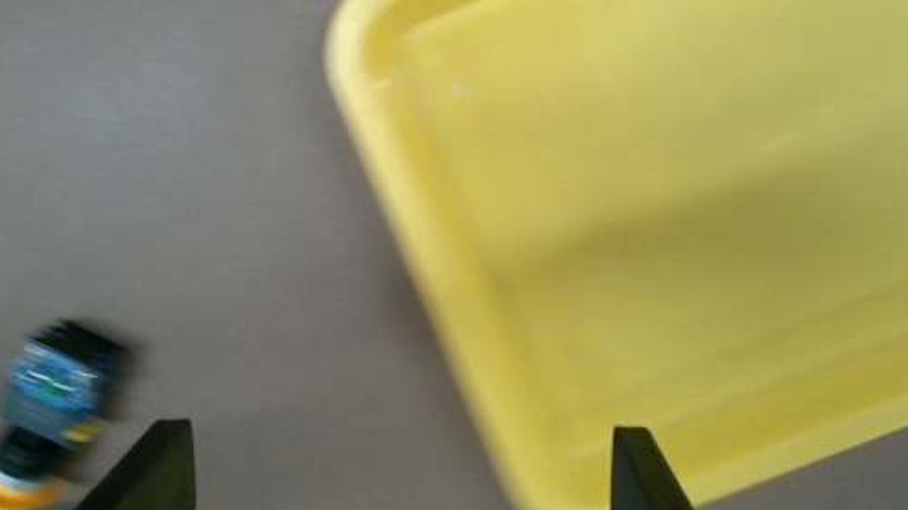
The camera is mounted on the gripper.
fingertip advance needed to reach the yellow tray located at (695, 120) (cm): 16.2
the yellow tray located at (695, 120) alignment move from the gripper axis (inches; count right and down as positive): +4.7, -2.7
